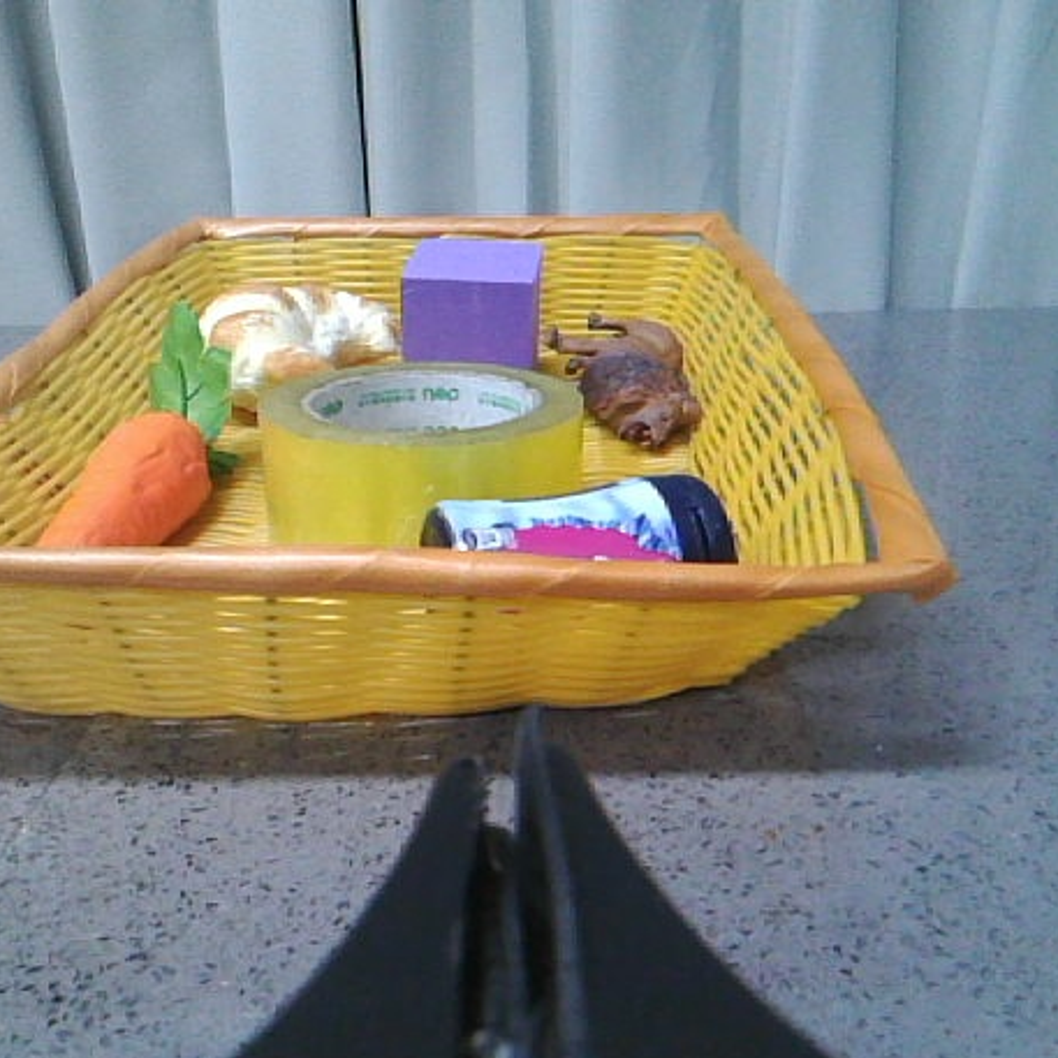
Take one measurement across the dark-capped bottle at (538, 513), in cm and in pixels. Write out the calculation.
Actual size ≈ 8.0 cm
Opposite edges: (432, 510), (728, 520)
Size in the image = √((728 - 432)² + (520 - 510)²) = 296 px
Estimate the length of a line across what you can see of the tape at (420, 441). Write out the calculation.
Actual size ≈ 10.3 cm
Opposite edges: (262, 465), (581, 440)
Size in the image = √((581 - 262)² + (465 - 440)²) = 320 px
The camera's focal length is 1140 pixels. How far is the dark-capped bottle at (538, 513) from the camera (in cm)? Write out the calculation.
Depth = focal length × actual size / size in the image = 1140 × 8.0 / 296 = 30.8 cm
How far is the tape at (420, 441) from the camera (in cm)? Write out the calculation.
Depth = focal length × actual size / size in the image = 1140 × 10.3 / 320 = 36.7 cm
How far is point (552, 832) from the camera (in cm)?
9.4
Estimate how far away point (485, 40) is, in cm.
69.6
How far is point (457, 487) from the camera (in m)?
0.344
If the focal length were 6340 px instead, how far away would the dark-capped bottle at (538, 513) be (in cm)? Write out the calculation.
Depth = focal length × actual size / size in the image = 6340 × 8.0 / 296 = 171.4 cm
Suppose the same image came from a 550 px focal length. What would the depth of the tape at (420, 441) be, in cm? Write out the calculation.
Depth = focal length × actual size / size in the image = 550 × 10.3 / 320 = 17.7 cm
